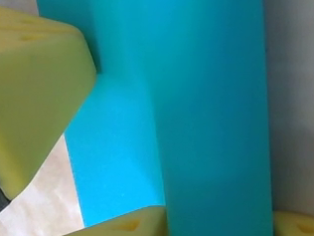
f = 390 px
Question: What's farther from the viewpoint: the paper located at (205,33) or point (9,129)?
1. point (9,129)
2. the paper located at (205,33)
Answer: 1

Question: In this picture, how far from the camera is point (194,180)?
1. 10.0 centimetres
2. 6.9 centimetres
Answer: 2

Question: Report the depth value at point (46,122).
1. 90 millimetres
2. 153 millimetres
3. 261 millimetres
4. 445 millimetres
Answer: 1

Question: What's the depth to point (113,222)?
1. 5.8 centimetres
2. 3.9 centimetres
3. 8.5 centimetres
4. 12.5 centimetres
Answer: 3

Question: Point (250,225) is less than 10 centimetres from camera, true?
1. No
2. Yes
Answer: 2

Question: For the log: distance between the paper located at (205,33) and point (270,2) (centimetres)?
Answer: 2.0 centimetres

